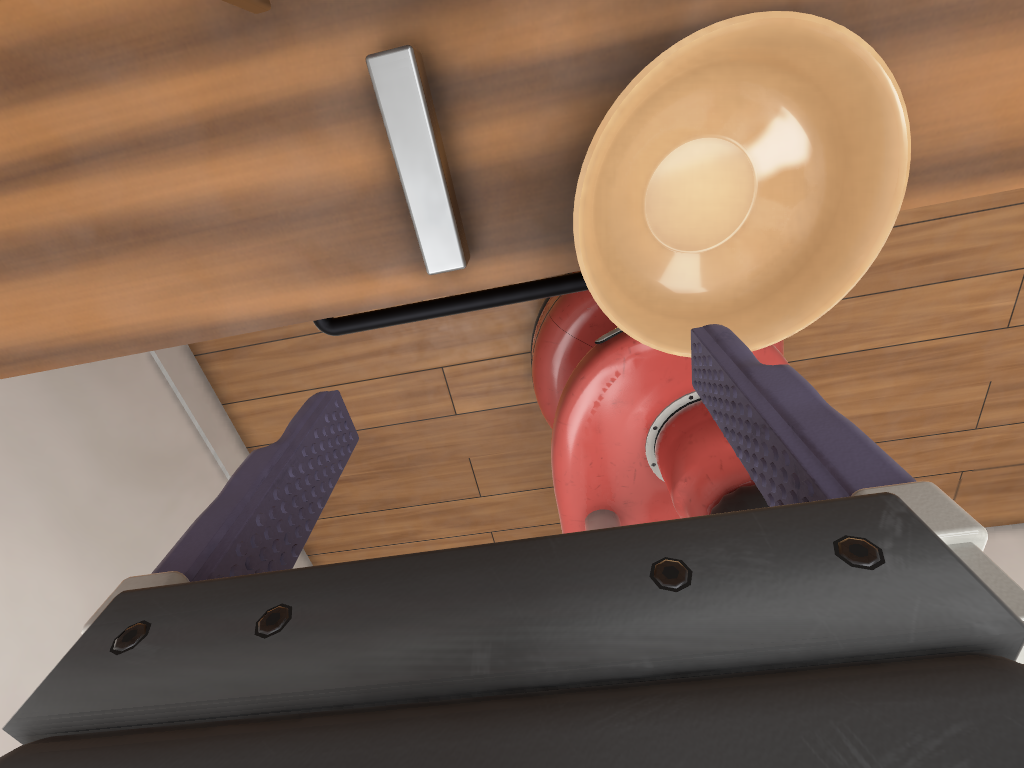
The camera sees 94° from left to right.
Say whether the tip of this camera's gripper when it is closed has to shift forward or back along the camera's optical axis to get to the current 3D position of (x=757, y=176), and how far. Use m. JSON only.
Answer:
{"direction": "forward", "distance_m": 0.064}

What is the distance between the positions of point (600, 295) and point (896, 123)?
0.117 metres

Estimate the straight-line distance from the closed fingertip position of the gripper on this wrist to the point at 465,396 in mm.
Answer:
973

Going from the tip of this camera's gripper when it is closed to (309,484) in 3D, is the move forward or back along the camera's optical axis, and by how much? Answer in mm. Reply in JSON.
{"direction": "back", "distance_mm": 25}

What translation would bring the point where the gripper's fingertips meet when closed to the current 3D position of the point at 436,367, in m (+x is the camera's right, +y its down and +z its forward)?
(-0.171, -0.038, 0.932)

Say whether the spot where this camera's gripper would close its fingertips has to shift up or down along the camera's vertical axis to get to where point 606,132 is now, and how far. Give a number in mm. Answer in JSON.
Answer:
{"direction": "up", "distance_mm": 91}

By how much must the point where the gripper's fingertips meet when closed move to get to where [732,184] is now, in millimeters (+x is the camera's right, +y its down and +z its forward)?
(100, -92, 66)

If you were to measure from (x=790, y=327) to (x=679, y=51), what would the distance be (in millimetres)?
117

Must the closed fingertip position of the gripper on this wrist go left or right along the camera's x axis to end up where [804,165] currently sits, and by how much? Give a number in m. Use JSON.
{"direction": "right", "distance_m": 0.126}

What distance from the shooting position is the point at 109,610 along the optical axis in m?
0.069

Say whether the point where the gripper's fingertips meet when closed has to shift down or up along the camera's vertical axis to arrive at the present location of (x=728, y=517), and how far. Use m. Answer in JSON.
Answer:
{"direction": "down", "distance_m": 0.016}

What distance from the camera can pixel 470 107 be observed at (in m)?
0.213

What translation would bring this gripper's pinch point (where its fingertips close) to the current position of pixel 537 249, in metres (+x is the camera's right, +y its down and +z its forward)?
(0.012, -0.069, 0.089)

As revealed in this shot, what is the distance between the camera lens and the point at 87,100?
215 millimetres

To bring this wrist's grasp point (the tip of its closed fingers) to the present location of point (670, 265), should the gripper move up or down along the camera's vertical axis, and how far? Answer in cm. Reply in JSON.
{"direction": "up", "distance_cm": 5.9}

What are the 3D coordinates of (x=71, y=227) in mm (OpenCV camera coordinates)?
(-223, -79, 242)

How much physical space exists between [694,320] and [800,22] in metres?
0.113

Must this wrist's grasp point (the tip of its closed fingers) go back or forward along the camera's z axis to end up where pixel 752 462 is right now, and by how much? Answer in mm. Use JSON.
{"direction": "back", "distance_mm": 46}

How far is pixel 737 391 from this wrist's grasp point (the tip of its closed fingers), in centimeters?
6.7

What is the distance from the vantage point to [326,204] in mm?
234
